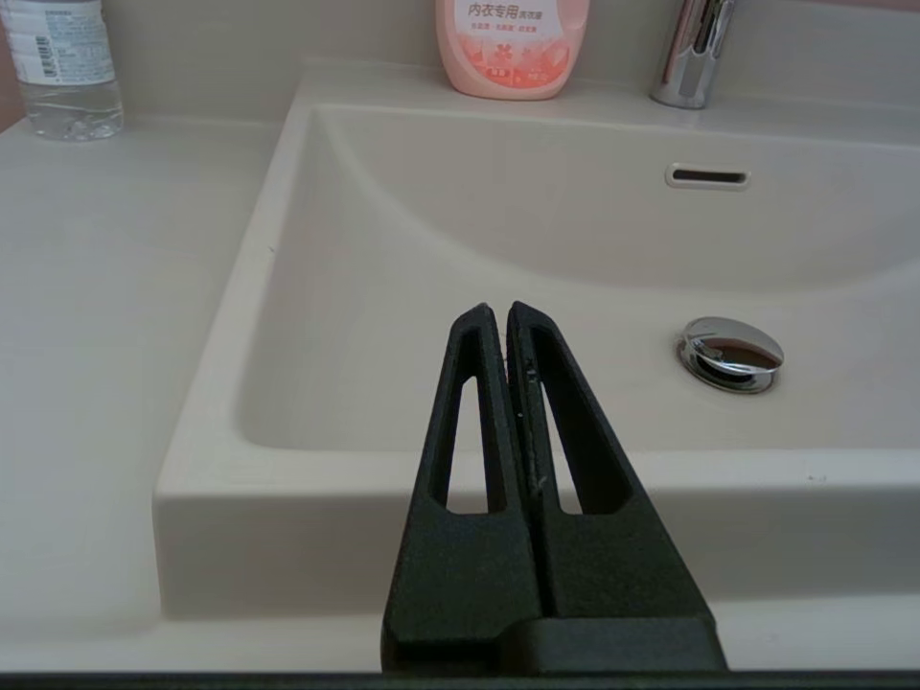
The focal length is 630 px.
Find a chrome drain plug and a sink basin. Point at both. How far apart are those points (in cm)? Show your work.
Chrome drain plug: at (727, 351), depth: about 41.3 cm
Sink basin: at (851, 487), depth: about 18.3 cm
Gap across the image: about 8.0 cm
Depth gap = 41.3 - 18.3 = 23.0 cm
Total distance = sqrt(gap across the image^2 + depth gap^2) = sqrt(8.0^2 + 23.0^2) = 24.4 cm
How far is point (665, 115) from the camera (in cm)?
47.0
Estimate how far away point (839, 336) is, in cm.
45.0
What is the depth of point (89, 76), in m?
0.44
